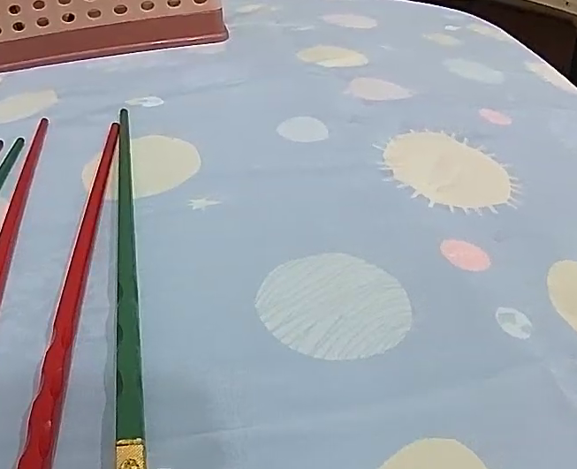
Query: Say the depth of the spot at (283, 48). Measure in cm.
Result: 37.4 centimetres
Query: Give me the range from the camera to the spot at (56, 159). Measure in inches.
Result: 9.5 inches
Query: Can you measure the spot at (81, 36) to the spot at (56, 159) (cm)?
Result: 17.1 centimetres
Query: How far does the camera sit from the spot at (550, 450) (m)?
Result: 0.134 metres
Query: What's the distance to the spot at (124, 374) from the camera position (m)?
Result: 0.141 metres
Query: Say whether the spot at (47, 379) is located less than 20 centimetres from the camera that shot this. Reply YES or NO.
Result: YES
